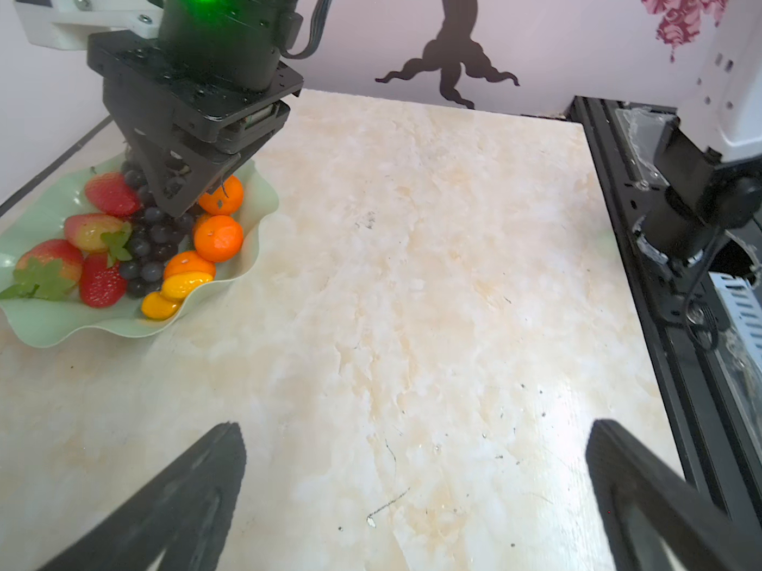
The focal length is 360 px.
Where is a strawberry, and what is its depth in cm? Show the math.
Pixel: (104, 284)
Opposite edges: (102, 253), (102, 307)
Apparent size = 307 - 253 = 54 px
Actual size ~ 4.6 cm
Distance = focal length * actual size / apparent size = 360 * 4.6 / 54 = 30.7 cm
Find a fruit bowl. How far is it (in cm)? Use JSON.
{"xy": [43, 321], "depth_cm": 27.8}
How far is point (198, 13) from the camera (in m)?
0.170
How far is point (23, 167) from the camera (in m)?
0.470
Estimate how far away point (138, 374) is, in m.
0.309
